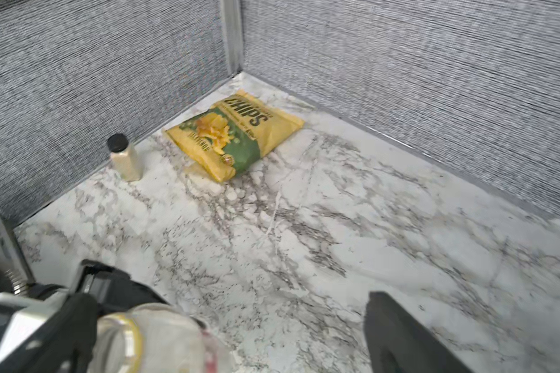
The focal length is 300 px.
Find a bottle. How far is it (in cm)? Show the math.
Location: (123, 155)
Edges: (112, 135), (135, 180)
Apparent size = sqrt((135 - 112)^2 + (180 - 135)^2) = 51 px
Physical size ≈ 10.8 cm
Distance = focal length * physical size / apparent size = 300 * 10.8 / 51 = 63.5 cm
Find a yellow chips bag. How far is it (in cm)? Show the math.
Location: (227, 137)
Edges: (219, 101), (255, 161)
Apparent size = sqrt((255 - 219)^2 + (161 - 101)^2) = 70 px
Physical size ≈ 16.6 cm
Distance = focal length * physical size / apparent size = 300 * 16.6 / 70 = 71.1 cm
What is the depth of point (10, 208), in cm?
68.0
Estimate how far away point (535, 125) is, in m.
0.498
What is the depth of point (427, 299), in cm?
46.7
